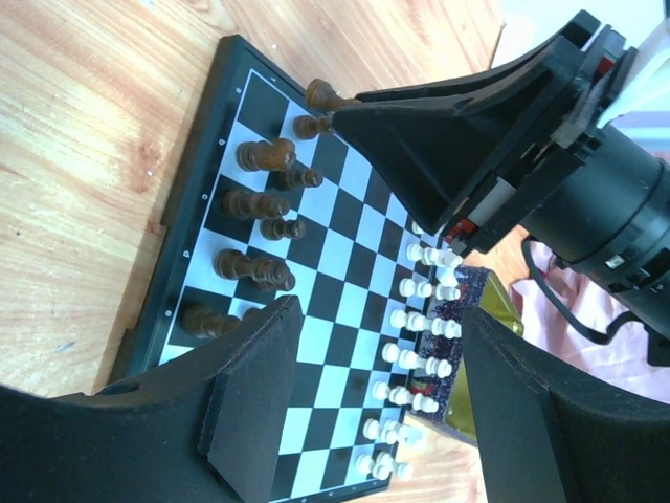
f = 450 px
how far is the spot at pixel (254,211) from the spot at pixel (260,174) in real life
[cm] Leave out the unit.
3.9
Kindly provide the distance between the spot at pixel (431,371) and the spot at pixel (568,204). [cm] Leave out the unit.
25.6
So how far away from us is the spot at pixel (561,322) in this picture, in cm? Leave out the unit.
70.8
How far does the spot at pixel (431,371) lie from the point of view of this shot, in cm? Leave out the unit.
39.3
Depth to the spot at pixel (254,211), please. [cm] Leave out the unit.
24.4
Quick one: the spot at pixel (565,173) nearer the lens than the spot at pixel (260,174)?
yes
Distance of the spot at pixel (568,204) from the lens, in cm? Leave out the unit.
16.9
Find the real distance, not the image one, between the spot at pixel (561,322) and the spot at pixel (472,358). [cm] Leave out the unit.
67.9
